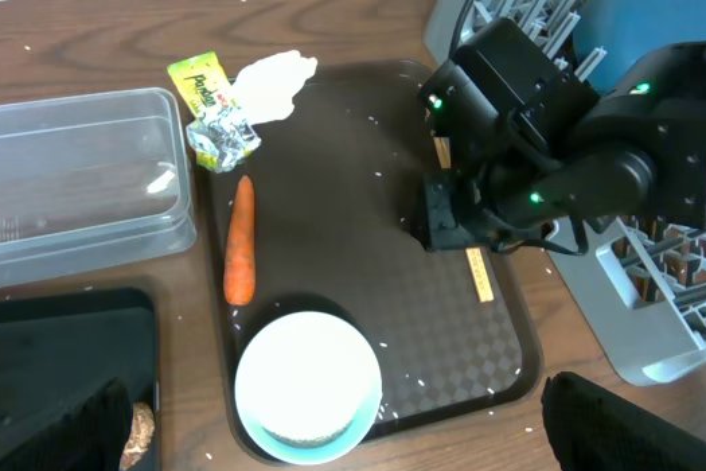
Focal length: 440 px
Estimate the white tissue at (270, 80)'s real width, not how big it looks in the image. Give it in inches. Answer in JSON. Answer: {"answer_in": 2.6}
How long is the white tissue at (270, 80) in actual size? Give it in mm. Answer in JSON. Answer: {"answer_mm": 99}
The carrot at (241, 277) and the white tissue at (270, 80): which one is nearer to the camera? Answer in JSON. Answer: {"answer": "carrot"}
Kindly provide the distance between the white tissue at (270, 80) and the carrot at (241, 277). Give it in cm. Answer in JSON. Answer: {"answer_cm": 23.3}
